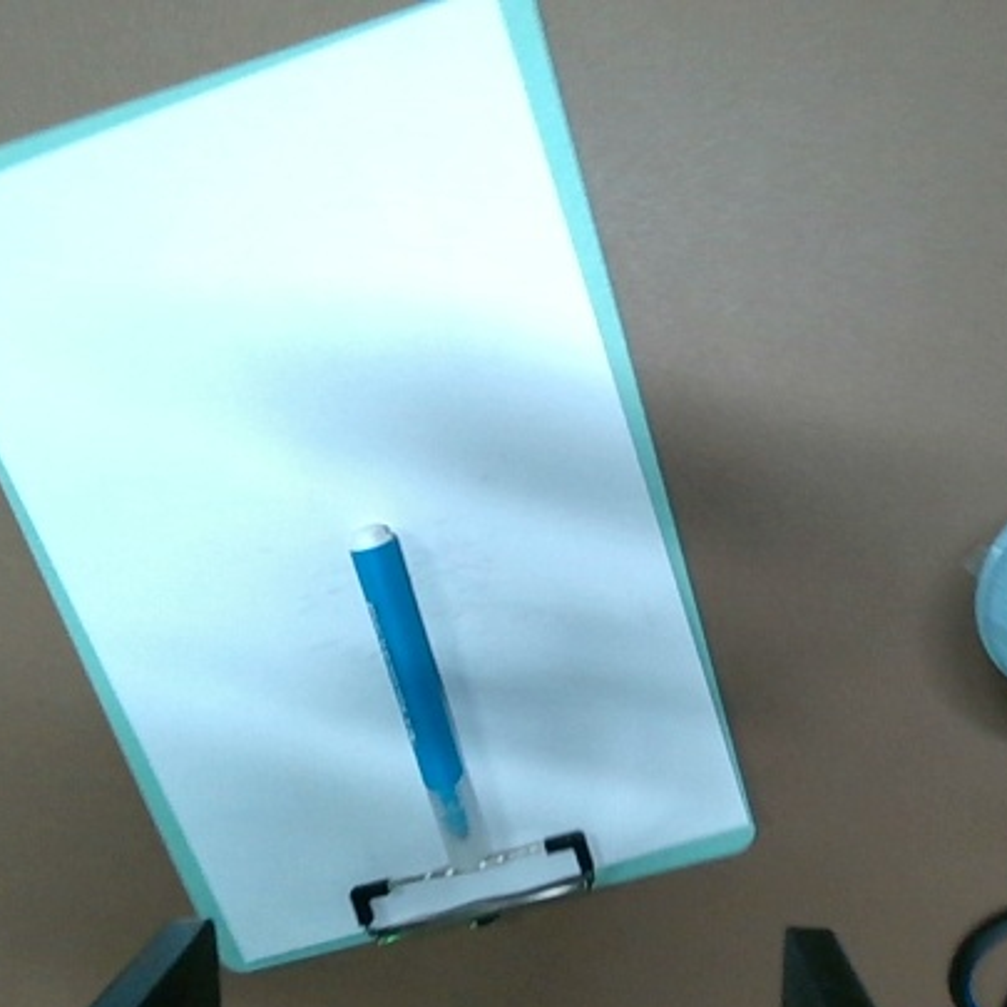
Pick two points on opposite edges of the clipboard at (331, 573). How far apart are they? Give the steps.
Actual size ≈ 30.6 cm
Edge pixels: (198, 79), (424, 920)
Apparent size = sqrt((424 - 198)^2 + (920 - 79)^2) = 871 px
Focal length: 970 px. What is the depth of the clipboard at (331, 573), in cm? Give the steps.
Distance from the camera = focal length * actual size / apparent size = 970 * 30.6 / 871 = 34.1 cm
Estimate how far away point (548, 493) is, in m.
0.334
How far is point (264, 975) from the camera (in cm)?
39.5
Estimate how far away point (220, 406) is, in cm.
32.7
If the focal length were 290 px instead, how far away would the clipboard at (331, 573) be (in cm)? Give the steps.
Distance from the camera = focal length * actual size / apparent size = 290 * 30.6 / 871 = 10.2 cm
